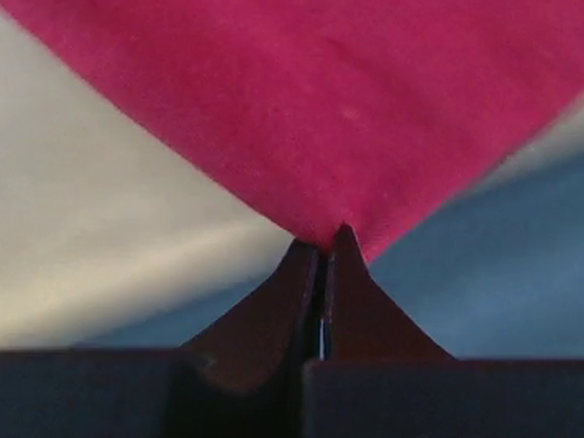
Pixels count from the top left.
<question>Compute the depth of point 319,61 in camera coordinates. Reply in plain English.</question>
<answer>The estimated depth of point 319,61 from the camera is 14.7 cm.</answer>
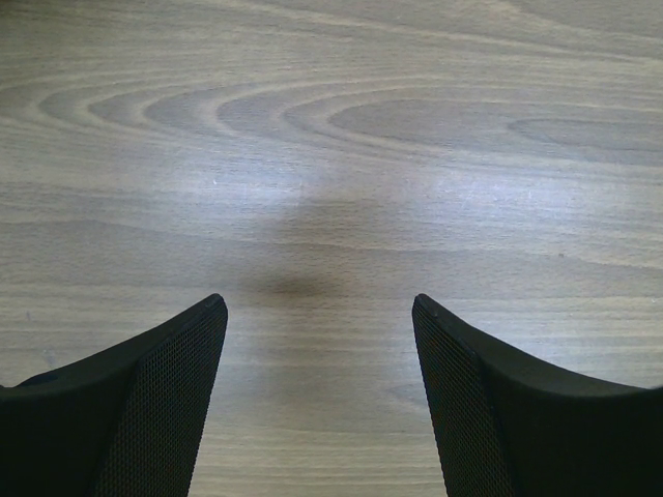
<question>Compute the depth of point 91,239 in camera coordinates. Reply in plain English.</question>
<answer>The estimated depth of point 91,239 from the camera is 20.7 cm.</answer>
